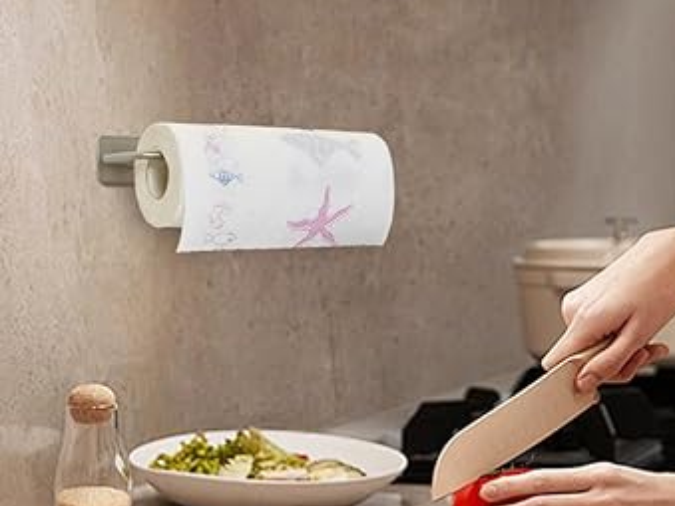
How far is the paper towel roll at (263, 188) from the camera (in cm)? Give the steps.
Opposite edges: (133, 188), (395, 188)
Actual size: about 24.6 cm
Size in the image = 395 - 133 = 262 px
Focal length: about 3200 px
Distance = focal length * actual size / size in the image = 3200 * 24.6 / 262 = 300.5 cm
